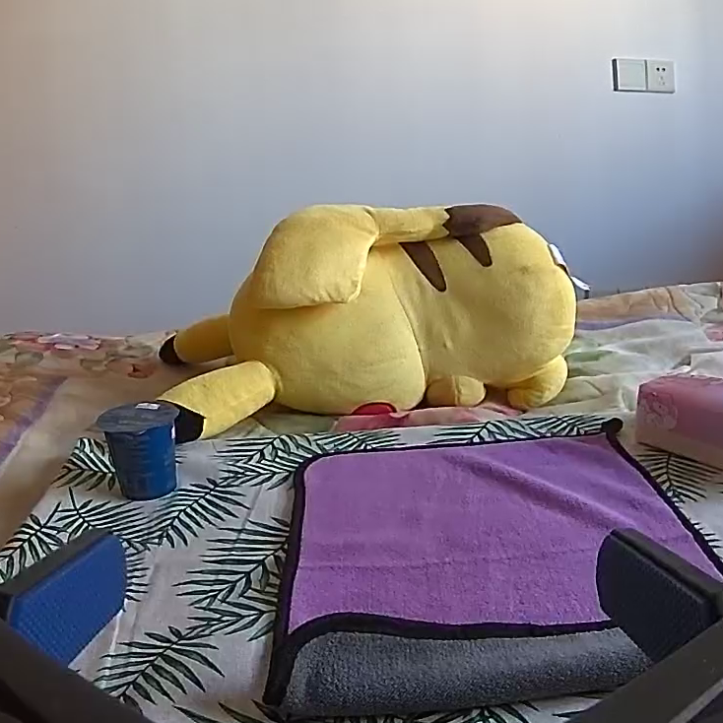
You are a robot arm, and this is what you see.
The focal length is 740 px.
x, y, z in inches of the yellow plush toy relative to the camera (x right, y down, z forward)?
(1.3, -2.1, 30.0)
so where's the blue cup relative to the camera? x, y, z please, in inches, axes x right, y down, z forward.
(-6.9, 2.6, 21.7)
